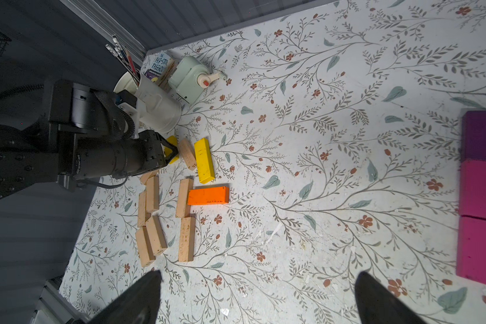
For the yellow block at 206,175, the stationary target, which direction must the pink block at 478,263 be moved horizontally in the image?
left
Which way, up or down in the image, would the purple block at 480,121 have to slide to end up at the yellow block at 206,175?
down
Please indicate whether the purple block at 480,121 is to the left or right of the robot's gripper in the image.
right
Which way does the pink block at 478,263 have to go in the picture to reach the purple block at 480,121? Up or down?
up
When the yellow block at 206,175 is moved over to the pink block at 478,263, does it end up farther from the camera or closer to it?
closer
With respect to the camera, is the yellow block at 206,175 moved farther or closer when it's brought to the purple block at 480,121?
closer
